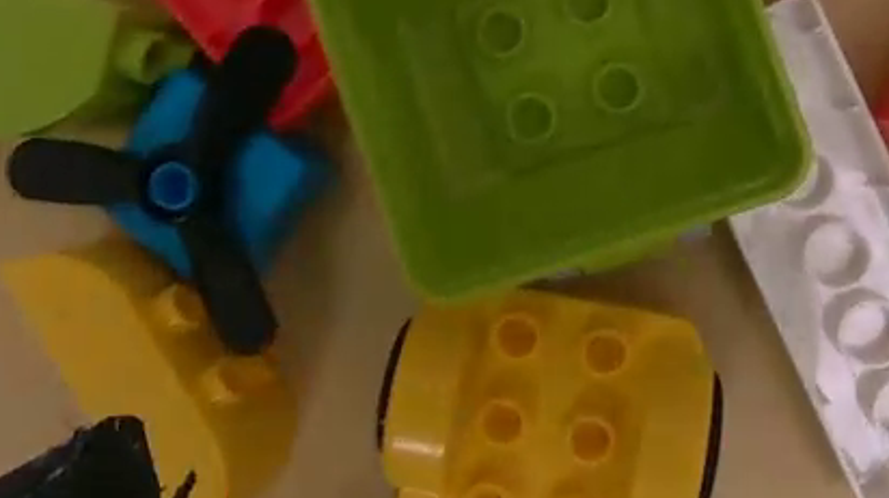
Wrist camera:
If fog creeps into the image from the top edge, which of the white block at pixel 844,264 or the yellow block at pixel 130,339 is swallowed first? The white block
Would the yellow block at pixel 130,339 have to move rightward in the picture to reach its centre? Yes
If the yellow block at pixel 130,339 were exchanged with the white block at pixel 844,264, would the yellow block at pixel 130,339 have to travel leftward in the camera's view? No
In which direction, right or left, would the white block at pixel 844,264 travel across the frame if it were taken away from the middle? Right
